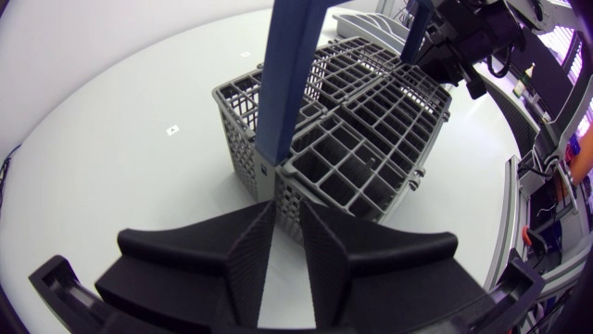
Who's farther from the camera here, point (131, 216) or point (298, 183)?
Point (131, 216).
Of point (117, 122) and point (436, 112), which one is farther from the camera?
Point (117, 122).
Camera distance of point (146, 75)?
Approx. 35.3 centimetres.
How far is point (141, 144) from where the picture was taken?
Approx. 25.4 centimetres.
